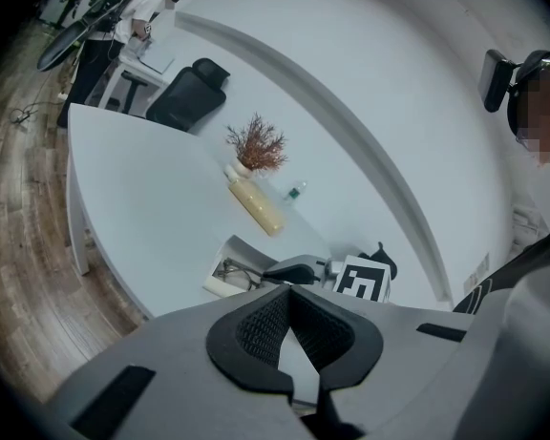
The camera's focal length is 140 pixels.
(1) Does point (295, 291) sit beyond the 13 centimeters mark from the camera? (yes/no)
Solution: No.
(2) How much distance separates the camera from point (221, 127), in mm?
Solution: 994 millimeters.
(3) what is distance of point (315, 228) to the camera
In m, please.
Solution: 1.081 meters.
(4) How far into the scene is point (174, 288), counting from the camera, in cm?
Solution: 15.9 centimeters.
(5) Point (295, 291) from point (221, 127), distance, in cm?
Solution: 127.2 centimeters.
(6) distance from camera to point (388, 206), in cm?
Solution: 93.5 centimeters.
